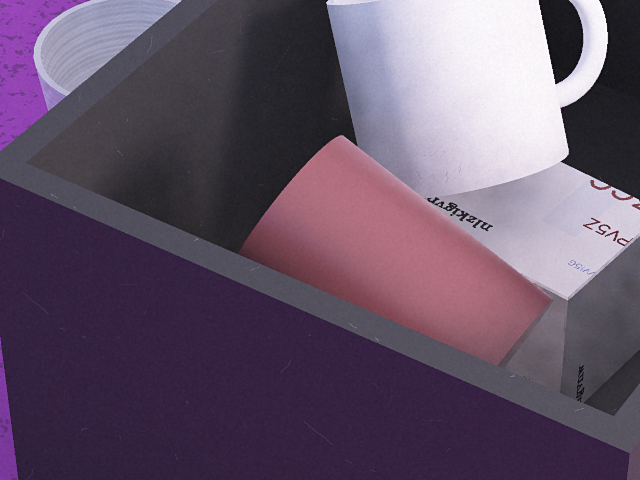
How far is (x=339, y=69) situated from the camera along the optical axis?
103.1 centimetres

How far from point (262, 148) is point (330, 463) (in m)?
0.212

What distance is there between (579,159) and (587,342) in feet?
0.555

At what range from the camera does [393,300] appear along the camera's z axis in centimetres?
83.1

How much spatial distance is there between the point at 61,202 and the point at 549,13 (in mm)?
392

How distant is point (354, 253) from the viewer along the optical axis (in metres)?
0.834

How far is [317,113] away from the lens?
102.8 centimetres

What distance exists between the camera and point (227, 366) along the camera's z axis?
82.2 centimetres

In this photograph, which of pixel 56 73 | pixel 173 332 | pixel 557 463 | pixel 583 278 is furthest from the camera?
pixel 56 73

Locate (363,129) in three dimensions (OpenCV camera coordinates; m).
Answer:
(0.017, -0.044, 0.930)

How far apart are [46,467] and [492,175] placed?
209mm

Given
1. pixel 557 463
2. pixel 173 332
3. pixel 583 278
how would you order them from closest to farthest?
pixel 557 463 < pixel 173 332 < pixel 583 278

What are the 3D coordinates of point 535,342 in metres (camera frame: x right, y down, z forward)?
(0.087, 0.042, 0.952)

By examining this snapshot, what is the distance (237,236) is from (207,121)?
7.6cm

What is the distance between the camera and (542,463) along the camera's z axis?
75.7 cm

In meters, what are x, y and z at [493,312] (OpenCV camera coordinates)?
(0.061, 0.026, 0.831)

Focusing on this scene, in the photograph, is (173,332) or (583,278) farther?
(583,278)

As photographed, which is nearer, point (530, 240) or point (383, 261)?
point (383, 261)

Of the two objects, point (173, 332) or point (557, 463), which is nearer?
point (557, 463)

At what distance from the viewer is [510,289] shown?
840mm

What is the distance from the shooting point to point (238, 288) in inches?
31.25

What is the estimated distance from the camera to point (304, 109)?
1.016m

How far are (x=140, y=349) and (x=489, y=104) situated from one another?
0.170m
